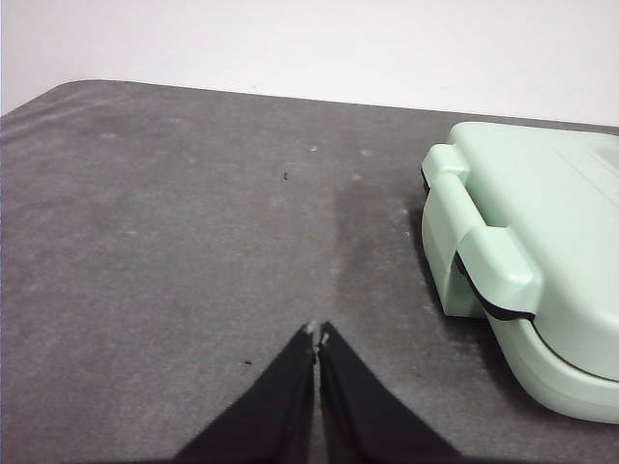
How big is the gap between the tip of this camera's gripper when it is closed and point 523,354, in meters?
0.143

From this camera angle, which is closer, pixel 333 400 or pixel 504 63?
pixel 333 400

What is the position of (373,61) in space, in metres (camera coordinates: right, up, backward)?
(0.085, 0.255, -0.657)

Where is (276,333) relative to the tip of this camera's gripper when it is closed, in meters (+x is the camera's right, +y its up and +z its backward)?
(-0.026, -0.034, -0.152)

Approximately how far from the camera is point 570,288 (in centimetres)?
19.9

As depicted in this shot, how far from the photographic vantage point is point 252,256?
1.107 feet

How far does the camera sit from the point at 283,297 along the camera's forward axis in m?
0.303

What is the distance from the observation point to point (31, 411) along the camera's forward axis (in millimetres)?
218

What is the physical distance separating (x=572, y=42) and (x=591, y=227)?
1.768ft

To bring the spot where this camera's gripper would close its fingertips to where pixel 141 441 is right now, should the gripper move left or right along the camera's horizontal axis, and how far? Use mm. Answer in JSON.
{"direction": "left", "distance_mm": 85}

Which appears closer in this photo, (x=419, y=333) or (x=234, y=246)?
(x=419, y=333)

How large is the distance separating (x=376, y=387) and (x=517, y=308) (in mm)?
160

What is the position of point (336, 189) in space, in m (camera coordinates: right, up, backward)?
(0.019, 0.042, -0.439)

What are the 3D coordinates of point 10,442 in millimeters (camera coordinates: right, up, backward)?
(-143, -98, -204)

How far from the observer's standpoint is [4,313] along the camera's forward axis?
0.884ft

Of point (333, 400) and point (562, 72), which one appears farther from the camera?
point (562, 72)

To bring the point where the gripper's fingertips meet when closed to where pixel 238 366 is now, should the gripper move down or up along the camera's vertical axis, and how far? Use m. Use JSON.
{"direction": "down", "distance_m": 0.047}

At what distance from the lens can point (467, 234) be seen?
0.257m

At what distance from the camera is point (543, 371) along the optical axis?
0.685ft

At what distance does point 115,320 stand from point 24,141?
314 mm

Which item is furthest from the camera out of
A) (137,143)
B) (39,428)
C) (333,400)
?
(137,143)

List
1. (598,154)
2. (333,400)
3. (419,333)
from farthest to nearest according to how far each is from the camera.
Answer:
1. (598,154)
2. (419,333)
3. (333,400)

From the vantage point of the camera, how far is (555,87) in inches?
26.83

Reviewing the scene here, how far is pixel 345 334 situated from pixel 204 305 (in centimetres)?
9.4

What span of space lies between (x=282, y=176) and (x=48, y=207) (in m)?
0.210

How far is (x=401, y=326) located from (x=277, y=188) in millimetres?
202

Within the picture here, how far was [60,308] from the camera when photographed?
0.277 meters
